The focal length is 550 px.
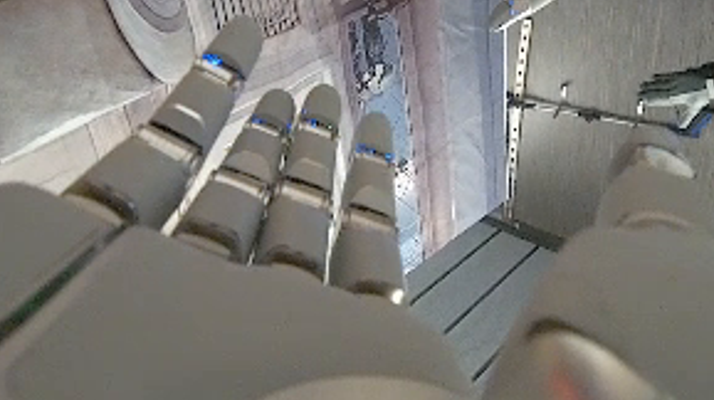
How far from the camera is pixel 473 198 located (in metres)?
1.181

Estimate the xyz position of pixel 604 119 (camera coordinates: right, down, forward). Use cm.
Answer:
(77.9, -23.6, 167.2)

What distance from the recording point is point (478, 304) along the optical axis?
1.951m

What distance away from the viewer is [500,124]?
45.97 inches

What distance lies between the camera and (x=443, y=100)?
3.468 feet

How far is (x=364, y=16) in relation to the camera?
90.0cm

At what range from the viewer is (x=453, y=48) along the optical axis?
1.032 meters

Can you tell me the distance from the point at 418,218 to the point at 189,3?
587 millimetres

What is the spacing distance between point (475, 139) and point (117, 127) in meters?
0.701

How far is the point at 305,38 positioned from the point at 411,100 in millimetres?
255

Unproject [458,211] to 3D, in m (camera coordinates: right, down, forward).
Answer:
(0.218, 0.019, 1.168)

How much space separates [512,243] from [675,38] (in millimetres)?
923

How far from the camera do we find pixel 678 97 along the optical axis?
1.401 m

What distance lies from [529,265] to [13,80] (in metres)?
1.817

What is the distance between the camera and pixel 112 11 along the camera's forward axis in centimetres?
65.7

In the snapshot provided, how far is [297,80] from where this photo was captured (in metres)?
0.858

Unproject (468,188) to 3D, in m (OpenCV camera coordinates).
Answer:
(0.239, -0.025, 1.164)

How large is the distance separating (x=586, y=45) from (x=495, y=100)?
0.687 m
